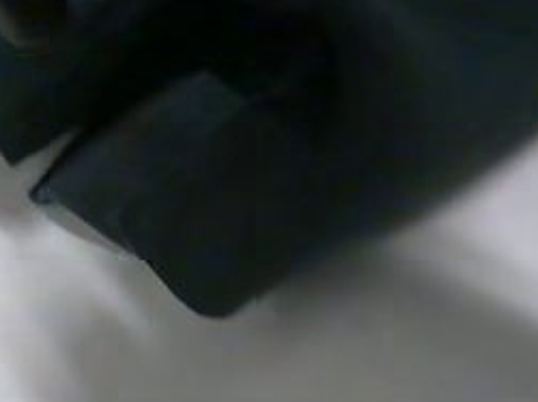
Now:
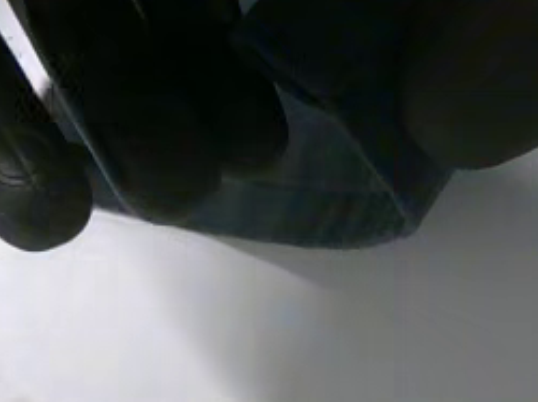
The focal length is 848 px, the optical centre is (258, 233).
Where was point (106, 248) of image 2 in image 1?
out of view
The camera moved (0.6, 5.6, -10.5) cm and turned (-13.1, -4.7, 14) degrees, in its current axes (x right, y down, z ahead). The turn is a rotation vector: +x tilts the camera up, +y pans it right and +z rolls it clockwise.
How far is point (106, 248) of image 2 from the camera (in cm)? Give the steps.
Same point in image 1: out of view, so can't triangulate
Depth ≈ 28.1 cm
